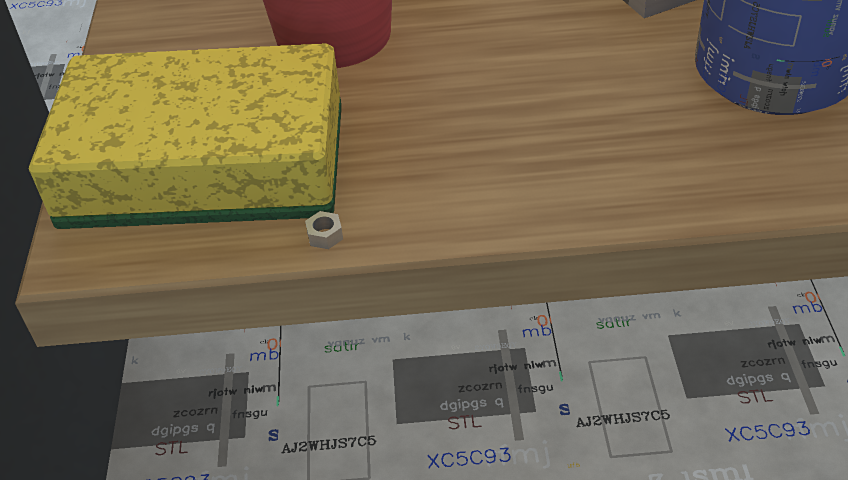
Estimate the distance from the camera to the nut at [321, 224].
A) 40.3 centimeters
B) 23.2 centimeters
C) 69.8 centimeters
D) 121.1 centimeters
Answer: A
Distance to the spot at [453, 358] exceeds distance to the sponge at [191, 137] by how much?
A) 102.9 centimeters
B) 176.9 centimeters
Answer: A
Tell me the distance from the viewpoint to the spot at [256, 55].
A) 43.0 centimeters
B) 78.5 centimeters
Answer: A
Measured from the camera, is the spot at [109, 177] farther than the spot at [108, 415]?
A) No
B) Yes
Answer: A
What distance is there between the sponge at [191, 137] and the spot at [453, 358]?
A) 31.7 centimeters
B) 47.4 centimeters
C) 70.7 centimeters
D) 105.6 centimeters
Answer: D
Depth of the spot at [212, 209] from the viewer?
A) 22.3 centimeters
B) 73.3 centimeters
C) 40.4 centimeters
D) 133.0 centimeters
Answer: C
